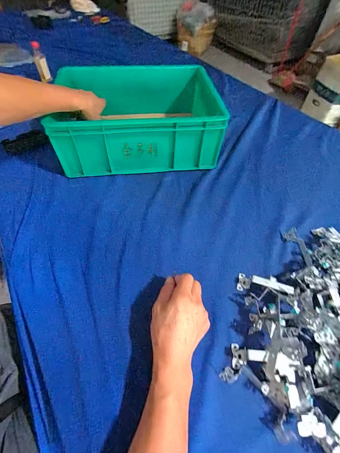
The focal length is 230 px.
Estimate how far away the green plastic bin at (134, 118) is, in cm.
62.2
